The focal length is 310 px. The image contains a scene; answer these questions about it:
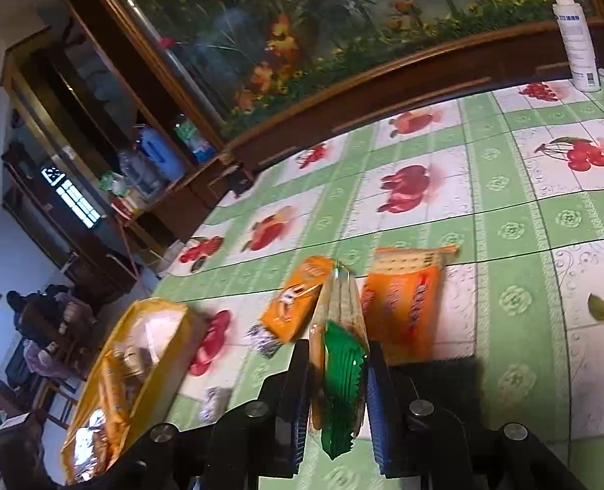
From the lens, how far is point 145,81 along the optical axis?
140.0 cm

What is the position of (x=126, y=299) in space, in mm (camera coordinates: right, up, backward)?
(-2199, -628, -3433)

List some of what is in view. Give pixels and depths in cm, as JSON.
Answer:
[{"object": "dark green bar", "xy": [444, 366], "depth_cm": 17.1}, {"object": "orange cracker pack", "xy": [403, 304], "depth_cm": 19.9}, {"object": "orange sachet", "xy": [296, 307], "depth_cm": 26.8}]

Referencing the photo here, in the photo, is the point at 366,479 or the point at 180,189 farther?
the point at 180,189

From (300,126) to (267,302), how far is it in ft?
3.64

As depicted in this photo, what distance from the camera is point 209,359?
31.5cm

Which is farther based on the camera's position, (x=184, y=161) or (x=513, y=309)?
(x=184, y=161)

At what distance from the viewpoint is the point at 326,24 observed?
1.00m

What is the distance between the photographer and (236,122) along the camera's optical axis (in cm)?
144.2

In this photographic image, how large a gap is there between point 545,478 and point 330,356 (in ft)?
0.25

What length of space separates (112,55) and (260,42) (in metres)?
0.88

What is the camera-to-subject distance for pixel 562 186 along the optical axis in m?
0.20

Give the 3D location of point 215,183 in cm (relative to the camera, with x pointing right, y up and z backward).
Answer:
(-45.0, 31.8, -156.4)

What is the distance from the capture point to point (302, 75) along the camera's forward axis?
46.60 inches

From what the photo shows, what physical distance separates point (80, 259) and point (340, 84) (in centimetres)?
390.5

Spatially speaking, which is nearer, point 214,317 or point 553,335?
point 553,335

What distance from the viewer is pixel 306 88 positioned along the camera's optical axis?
3.923 ft

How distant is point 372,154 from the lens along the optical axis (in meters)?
0.44
